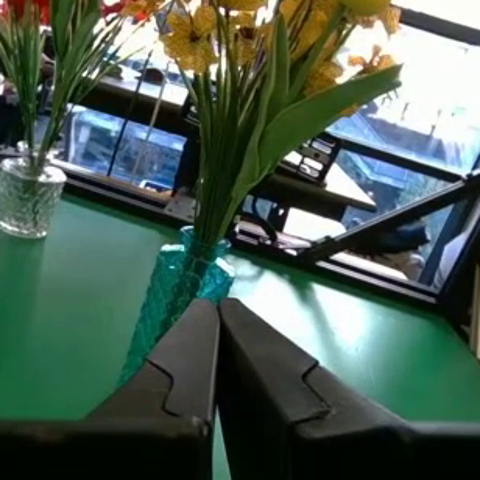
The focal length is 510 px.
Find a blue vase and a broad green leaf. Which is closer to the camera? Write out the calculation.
Blue vase: at (194, 275), depth ≈ 33.4 cm
Broad green leaf: at (306, 119), depth ≈ 27.3 cm
Depths: 27.3 < 33.4
Answer: broad green leaf
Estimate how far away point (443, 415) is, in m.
0.484
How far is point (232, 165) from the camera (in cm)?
30.4
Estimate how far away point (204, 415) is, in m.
0.061
